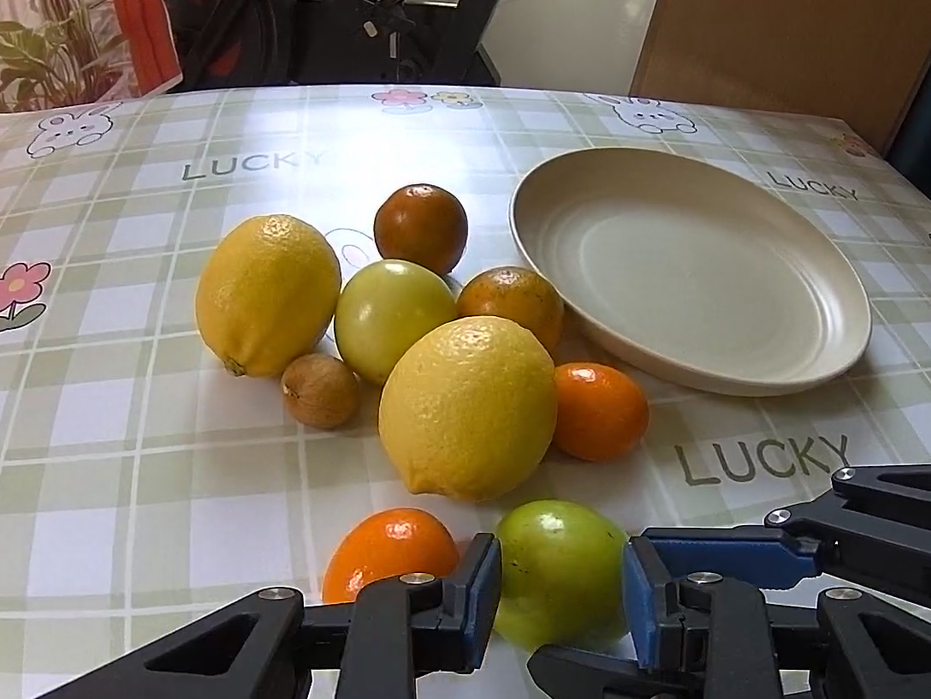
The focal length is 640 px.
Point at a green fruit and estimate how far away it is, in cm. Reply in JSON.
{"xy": [392, 305], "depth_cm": 21.8}
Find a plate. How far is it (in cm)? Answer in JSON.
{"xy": [687, 270], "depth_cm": 33.2}
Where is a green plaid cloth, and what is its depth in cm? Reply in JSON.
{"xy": [88, 486], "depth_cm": 18.4}
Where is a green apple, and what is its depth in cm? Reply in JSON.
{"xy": [563, 556], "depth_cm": 16.4}
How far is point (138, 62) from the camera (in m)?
0.837
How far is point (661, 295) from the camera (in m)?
0.312
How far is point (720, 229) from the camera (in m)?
0.368
